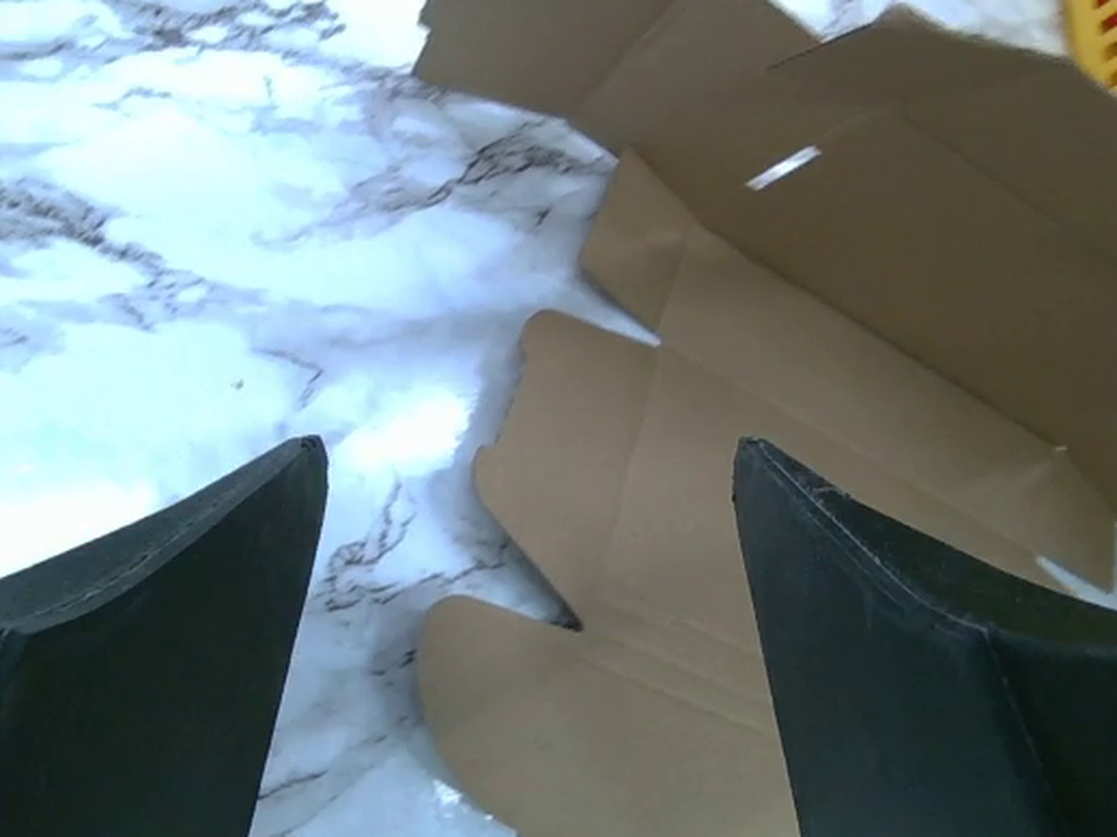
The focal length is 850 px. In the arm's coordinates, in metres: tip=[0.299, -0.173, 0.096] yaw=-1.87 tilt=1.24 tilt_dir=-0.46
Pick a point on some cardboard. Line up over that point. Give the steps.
Cardboard: at (889, 237)
Going straight down, the gripper lands at: (410, 519)
Error right in the picture ≈ 0.121 m
Error up in the picture ≈ 0.079 m
Picture right, in the arm's axes = (cos(yaw), sin(yaw)) = (cos(-1.87), sin(-1.87)) = (-0.295, -0.956)
Picture up, in the arm's axes = (-sin(yaw), cos(yaw)) = (0.956, -0.295)
Move = error right × picture right + error up × picture up = 0.121 × (-0.295, -0.956) + 0.079 × (0.956, -0.295) = (0.040, -0.139) m
Target = tip + move = (0.299, -0.173) + (0.040, -0.139) = (0.339, -0.312) m
Distance to move = √(0.040² + (-0.139)²) = 0.145 m
Lined up before moving (within 0.02 m)? 0.145 ≥ 0.02, so no
